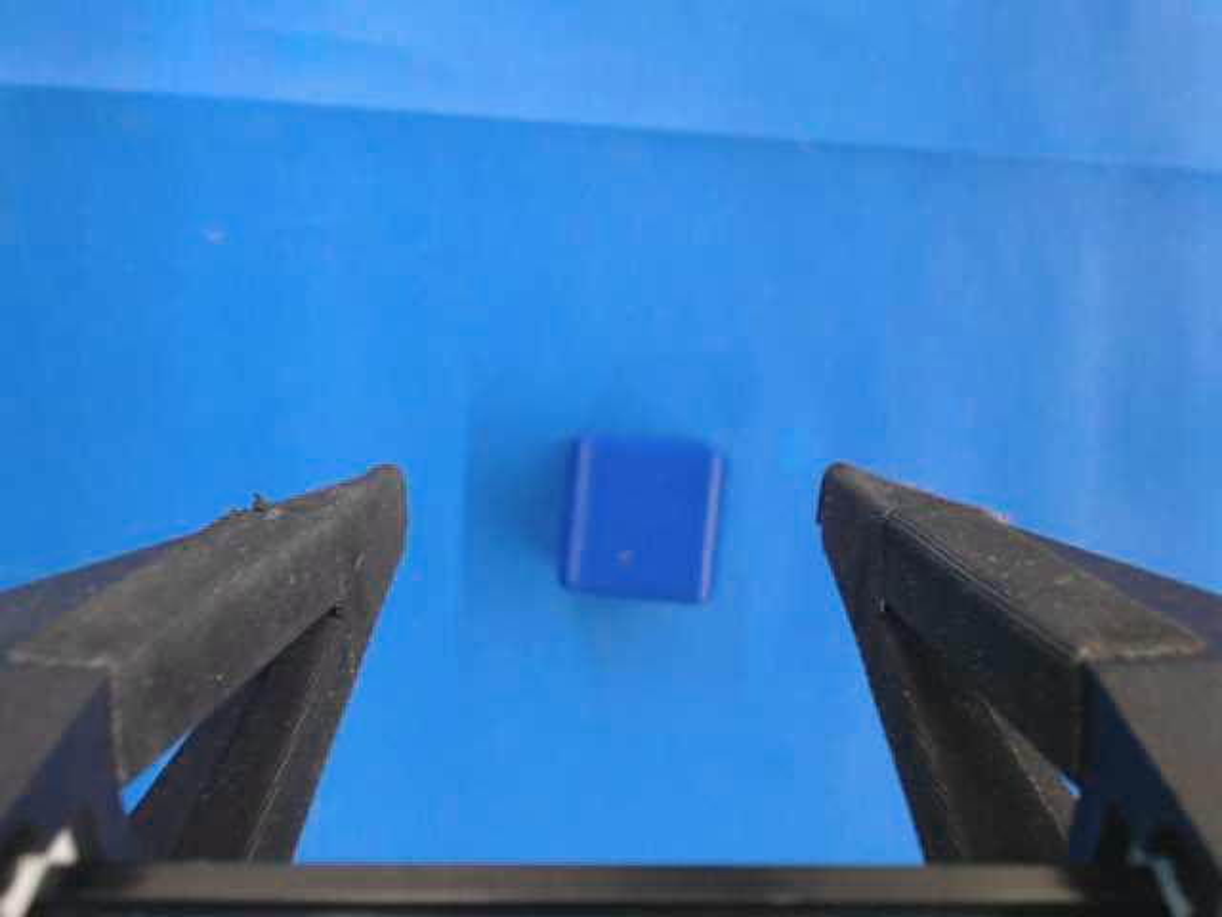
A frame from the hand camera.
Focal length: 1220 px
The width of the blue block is 1.6 inches.
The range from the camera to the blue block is 12.2 inches.
